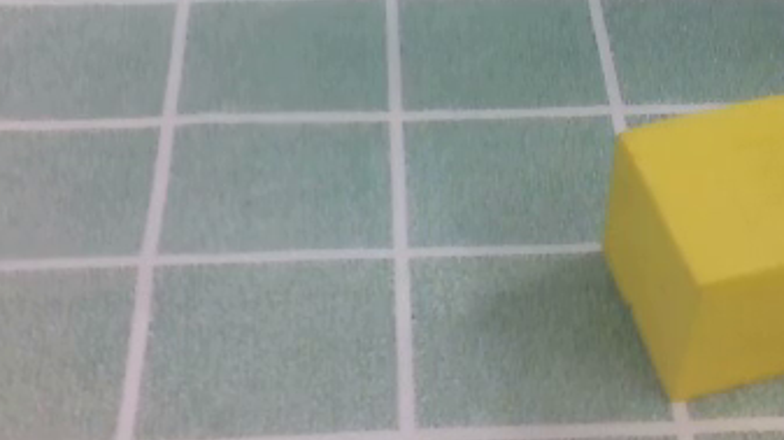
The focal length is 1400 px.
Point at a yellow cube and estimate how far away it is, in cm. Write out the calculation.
Position in the image: (740, 243)
Edges: (708, 111), (777, 372)
Span in pixels = √((777 - 708)² + (372 - 111)²) = 270 px
Actual span ≈ 4.7 cm
Distance from the camera = focal length × actual span / span in pixels = 1400 × 4.7 / 270 = 24.4 cm
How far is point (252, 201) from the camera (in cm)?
27.9
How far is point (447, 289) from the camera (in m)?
0.26
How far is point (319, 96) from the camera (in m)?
0.30
